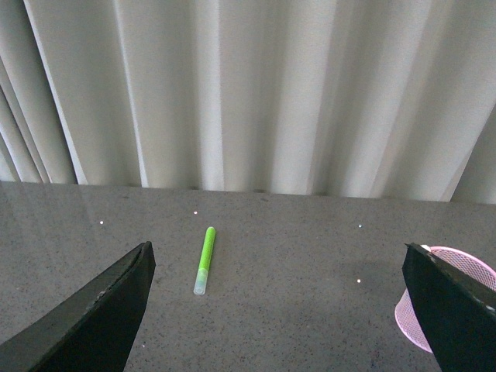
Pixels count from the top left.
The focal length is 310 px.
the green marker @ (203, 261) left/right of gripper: Left
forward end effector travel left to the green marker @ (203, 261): 10.8 inches
